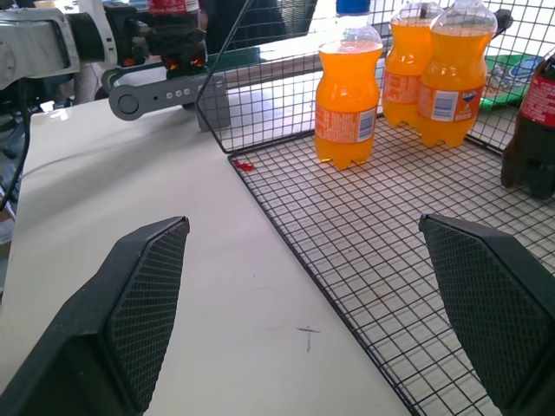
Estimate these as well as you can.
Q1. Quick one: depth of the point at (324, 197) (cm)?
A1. 33.4cm

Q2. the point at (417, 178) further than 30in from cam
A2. No

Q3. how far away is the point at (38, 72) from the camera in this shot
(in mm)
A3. 332mm

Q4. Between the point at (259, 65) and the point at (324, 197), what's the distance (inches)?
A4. 9.0in

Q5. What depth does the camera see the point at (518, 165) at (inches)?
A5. 11.5in

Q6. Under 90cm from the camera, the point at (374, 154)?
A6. Yes

